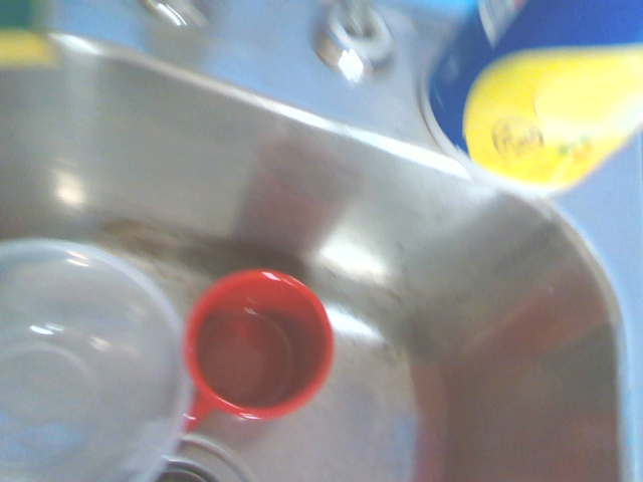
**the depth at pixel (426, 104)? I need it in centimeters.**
30.4

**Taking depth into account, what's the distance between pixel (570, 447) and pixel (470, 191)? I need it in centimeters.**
13.1

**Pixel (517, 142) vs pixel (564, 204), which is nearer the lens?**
pixel (517, 142)

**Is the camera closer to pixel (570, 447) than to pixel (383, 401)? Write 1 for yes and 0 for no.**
1

